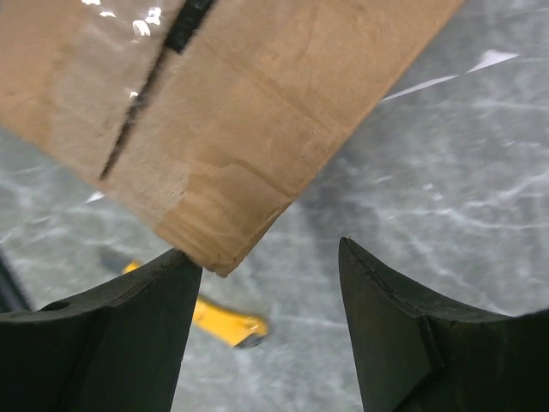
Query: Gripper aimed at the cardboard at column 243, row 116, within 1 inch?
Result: no
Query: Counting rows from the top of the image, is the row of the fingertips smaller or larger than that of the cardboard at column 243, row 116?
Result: larger
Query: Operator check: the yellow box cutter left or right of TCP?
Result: left
